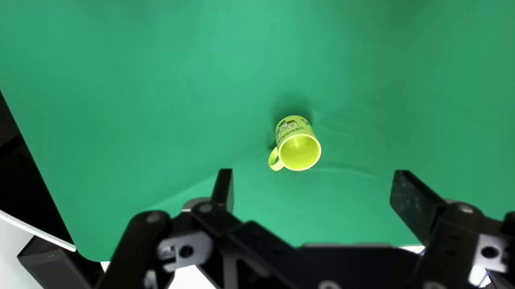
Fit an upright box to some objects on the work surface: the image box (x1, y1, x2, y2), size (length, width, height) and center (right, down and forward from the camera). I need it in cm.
- yellow-green mug: [268, 115, 321, 171], [11.1, 10.3, 9.7], [7.4, -0.4, 63.4] cm

